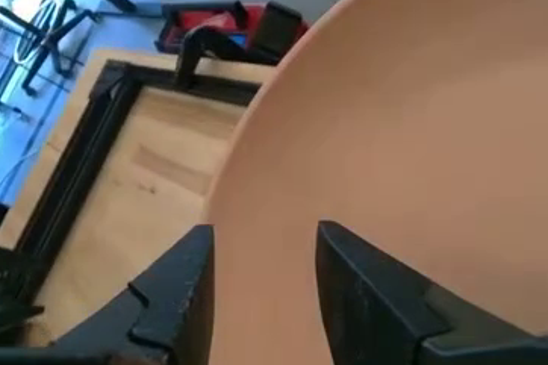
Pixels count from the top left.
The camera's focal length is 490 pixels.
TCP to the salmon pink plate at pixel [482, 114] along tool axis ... 4.1 centimetres
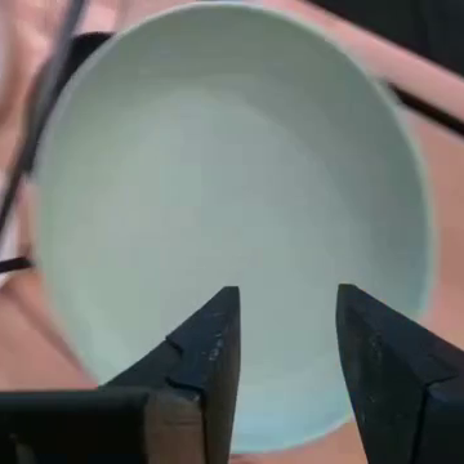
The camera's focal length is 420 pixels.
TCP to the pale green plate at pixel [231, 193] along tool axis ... 10.8 centimetres
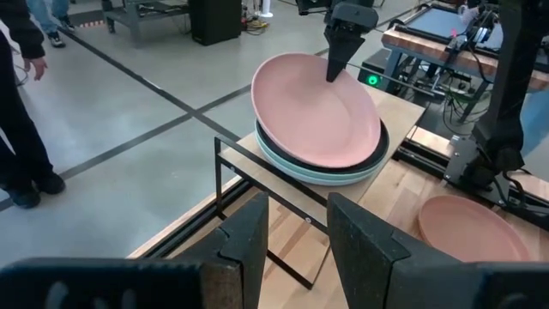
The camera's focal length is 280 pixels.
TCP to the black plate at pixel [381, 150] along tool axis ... 27.6 centimetres
